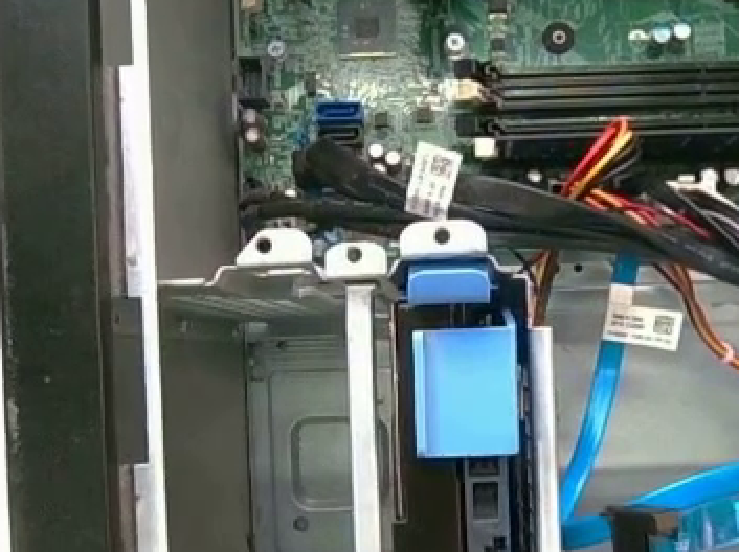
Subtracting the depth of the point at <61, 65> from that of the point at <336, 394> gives 156 mm.
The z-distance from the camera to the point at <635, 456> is 310 mm.
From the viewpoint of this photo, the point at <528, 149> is 293 mm away.
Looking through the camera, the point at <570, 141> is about 291 mm away.
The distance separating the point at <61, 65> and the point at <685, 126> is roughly 215 mm.
